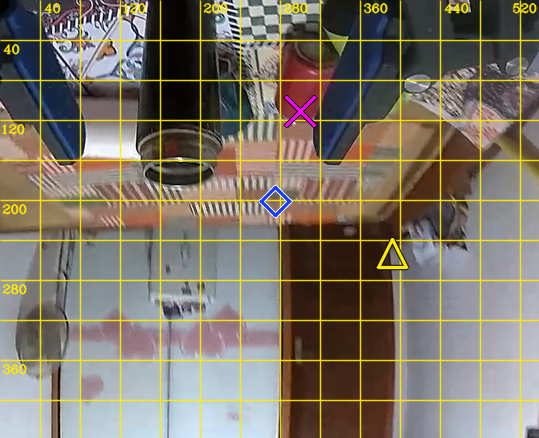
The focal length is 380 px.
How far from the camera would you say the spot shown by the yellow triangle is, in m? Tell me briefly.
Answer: Depth: 3.0 m.
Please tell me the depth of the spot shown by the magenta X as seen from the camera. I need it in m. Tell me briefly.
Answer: Estimated at 0.5 m.
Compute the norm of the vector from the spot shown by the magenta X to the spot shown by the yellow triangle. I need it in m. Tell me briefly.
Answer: Around 2.8 m, point to point.
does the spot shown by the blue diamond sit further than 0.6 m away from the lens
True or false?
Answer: True
